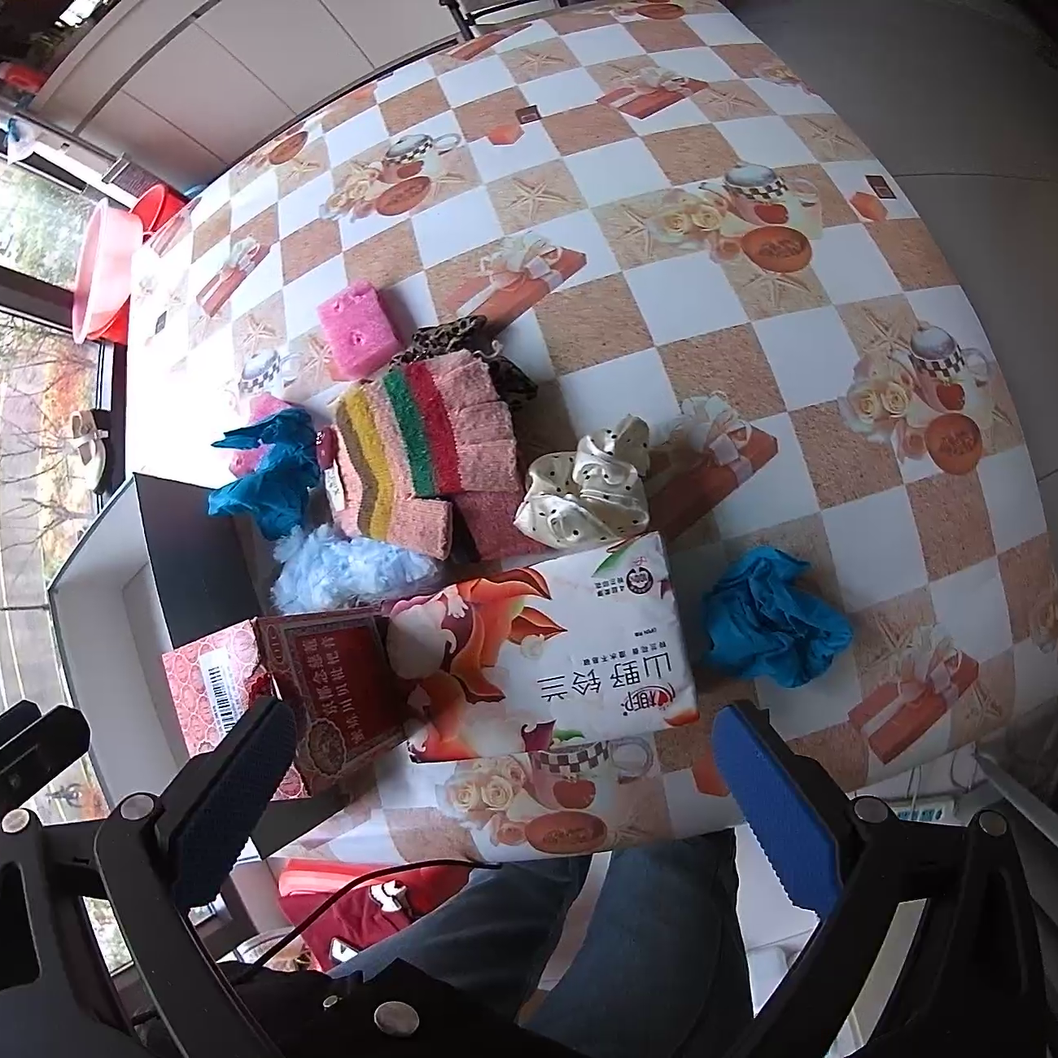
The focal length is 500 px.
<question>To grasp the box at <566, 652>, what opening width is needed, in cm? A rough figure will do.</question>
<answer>9 cm.</answer>
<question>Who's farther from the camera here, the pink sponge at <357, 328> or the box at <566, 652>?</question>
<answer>The pink sponge.</answer>
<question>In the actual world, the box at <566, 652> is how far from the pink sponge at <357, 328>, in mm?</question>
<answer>261 mm.</answer>
